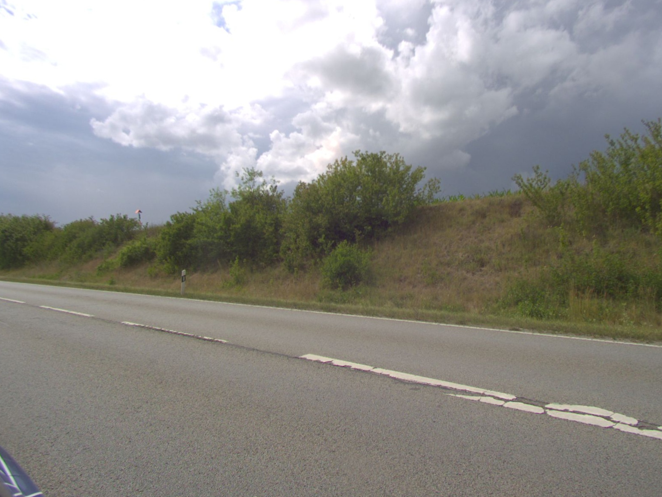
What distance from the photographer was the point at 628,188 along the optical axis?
12427 mm

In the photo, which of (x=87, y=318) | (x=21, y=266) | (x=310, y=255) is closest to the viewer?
(x=87, y=318)

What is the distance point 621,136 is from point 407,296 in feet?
27.7

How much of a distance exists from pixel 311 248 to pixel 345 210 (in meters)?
2.25

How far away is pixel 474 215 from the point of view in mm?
16495

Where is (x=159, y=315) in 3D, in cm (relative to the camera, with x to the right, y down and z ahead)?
(-440, 167, 1096)

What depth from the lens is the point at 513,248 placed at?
44.9 ft

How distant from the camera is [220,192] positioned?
2444 cm

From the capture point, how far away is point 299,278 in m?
18.0

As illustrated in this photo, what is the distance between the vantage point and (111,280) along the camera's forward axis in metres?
26.3

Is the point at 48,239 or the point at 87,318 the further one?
the point at 48,239

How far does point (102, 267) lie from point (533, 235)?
28828 mm

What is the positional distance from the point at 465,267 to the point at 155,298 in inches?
443

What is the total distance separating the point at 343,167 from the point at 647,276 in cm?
1318

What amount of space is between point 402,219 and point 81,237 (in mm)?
32841

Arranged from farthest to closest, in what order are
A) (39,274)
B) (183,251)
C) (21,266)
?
(21,266)
(39,274)
(183,251)

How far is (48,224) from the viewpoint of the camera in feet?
162

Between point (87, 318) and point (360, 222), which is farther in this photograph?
point (360, 222)

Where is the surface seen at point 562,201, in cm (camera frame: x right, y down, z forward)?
(753, -151, 1374)

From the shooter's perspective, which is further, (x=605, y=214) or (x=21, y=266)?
(x=21, y=266)

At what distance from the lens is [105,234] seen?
126ft

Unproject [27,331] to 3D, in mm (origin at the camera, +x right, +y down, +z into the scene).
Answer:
(-6368, 1700, 9032)

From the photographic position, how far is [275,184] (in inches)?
1024
